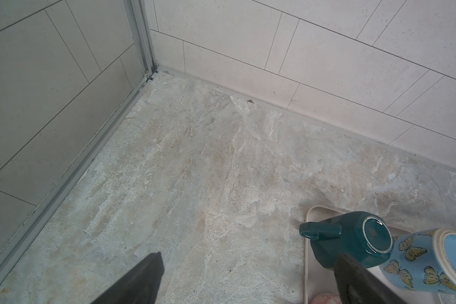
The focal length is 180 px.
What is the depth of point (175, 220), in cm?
31.9
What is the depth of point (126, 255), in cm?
28.1
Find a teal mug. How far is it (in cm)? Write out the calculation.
Position in the image: (354, 233)
Opposite edges: (312, 250), (390, 233)
Span in pixels = √((390 - 312)² + (250 - 233)²) = 80 px
True span ≈ 12.5 cm
Depth = focal length × true span / span in pixels = 180 × 12.5 / 80 = 28.1 cm
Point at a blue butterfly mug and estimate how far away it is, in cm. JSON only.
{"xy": [436, 263], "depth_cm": 26.3}
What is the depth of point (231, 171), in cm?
38.7
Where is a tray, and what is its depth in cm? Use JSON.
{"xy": [320, 281], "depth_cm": 32.1}
